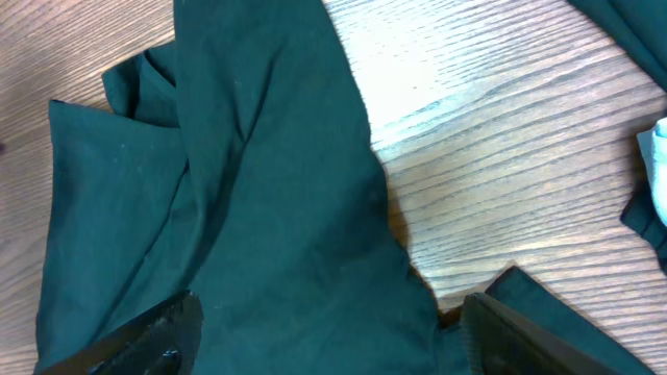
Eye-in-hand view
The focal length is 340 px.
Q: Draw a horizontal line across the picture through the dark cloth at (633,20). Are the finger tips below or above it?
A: Below
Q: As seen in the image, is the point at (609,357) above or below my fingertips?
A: Below
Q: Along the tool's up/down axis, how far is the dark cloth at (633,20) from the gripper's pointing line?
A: 3.1 in up
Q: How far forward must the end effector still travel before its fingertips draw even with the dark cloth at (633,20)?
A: Approx. 6.2 in
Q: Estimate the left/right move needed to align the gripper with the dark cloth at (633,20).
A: 7.2 in to the right
